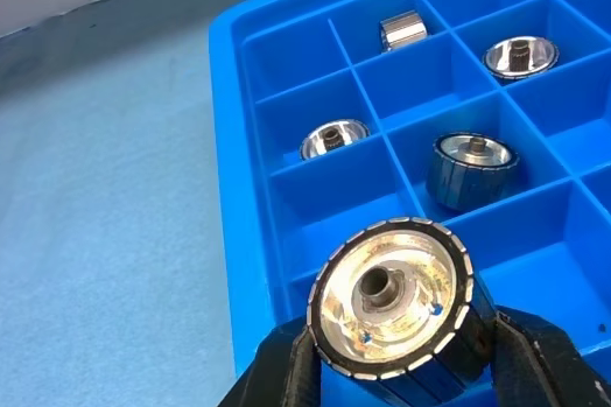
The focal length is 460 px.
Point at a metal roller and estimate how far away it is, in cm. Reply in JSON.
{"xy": [400, 316], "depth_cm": 9.4}
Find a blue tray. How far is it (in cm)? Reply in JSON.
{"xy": [608, 241], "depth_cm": 13.9}
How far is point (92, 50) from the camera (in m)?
0.359
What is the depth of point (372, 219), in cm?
20.0
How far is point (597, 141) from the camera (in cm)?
19.7
